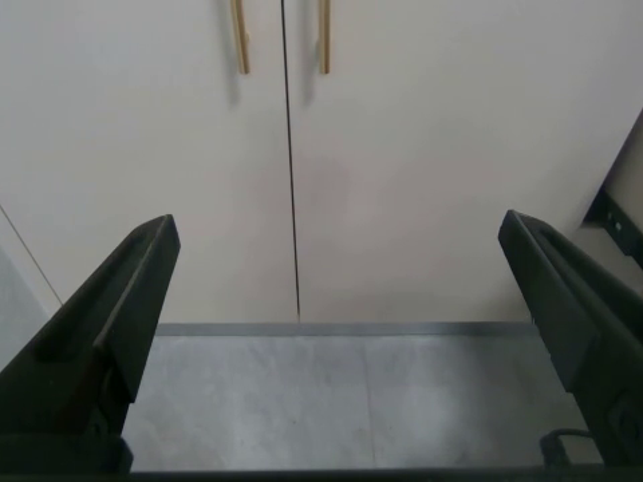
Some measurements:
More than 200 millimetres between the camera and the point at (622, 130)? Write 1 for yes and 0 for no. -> 1
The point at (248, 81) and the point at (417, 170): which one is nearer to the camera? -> the point at (248, 81)
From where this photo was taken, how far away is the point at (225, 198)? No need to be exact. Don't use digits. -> six hundred millimetres
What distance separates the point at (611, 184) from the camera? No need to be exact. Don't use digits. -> six hundred ten millimetres
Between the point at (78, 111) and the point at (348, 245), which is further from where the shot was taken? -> the point at (348, 245)
